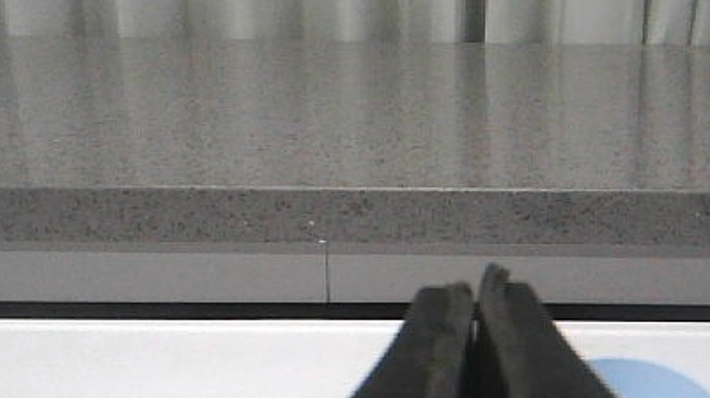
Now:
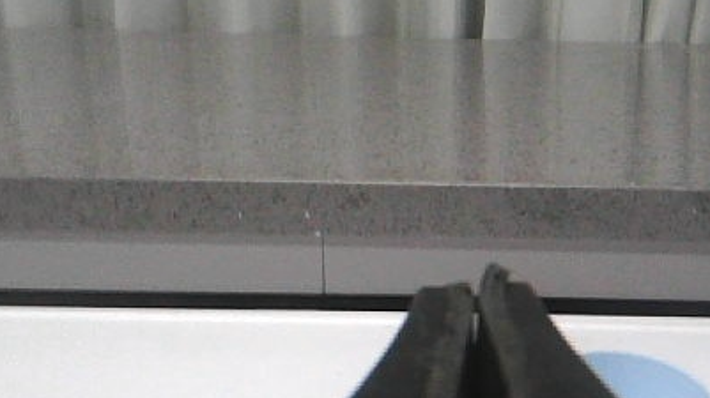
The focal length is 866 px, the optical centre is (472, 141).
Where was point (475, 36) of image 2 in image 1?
[477, 39]
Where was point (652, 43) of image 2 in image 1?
[654, 45]
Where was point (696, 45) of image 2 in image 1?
[698, 46]
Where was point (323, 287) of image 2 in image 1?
[327, 296]
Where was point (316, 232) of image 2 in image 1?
[320, 240]
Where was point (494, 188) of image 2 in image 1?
[498, 194]
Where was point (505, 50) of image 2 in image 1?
[507, 54]
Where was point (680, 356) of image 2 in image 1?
[686, 360]
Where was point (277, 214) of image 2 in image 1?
[281, 222]
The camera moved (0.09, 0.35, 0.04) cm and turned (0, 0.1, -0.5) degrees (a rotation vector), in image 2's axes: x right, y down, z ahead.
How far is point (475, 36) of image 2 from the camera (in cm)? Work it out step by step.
In image 1: (477, 39)
Lens distortion: small
With the camera's turn undone = (477, 39) rotated by (0, -0.1, 0.5) degrees = (476, 39)
Disparity in y = 39 − 36 = 3 px, too small to triangulate
Depth ≈ 119.7 cm
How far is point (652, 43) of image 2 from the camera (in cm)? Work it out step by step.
In image 1: (654, 45)
Lens distortion: small
With the camera's turn undone = (654, 45) rotated by (0, -0.1, 0.5) degrees = (653, 47)
Disparity in y = 47 − 43 = 4 px, too small to triangulate
Depth ≈ 115.2 cm
